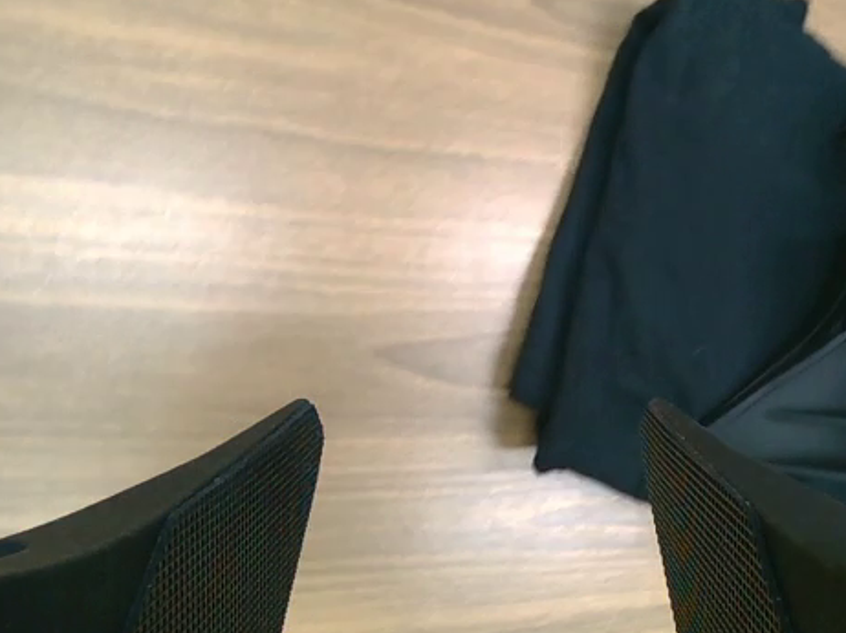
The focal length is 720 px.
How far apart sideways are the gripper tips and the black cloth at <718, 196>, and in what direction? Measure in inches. right: 3.9 in
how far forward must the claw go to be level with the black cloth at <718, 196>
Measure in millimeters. 161 mm
